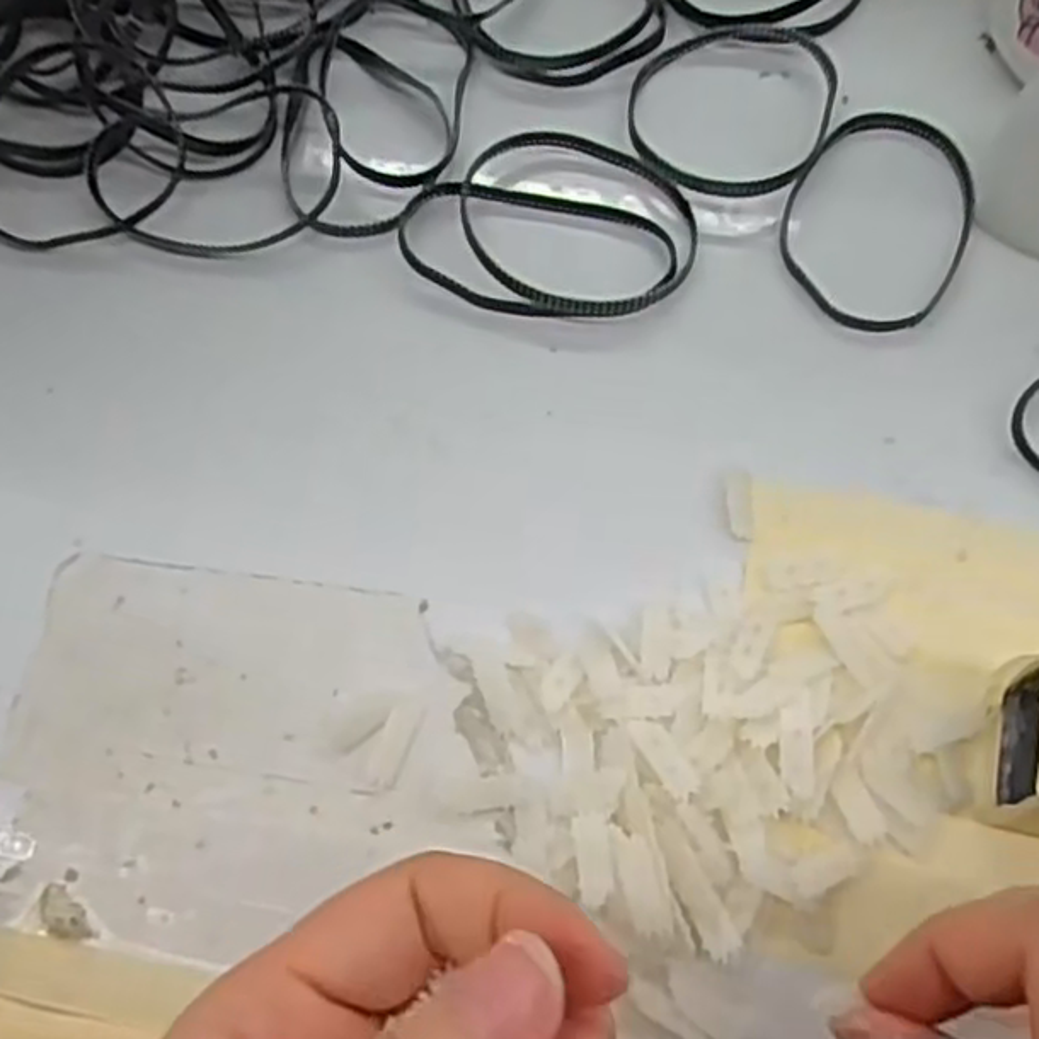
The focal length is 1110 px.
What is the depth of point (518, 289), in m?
0.29
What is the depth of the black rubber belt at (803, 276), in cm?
29.3
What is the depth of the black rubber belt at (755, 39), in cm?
30.8
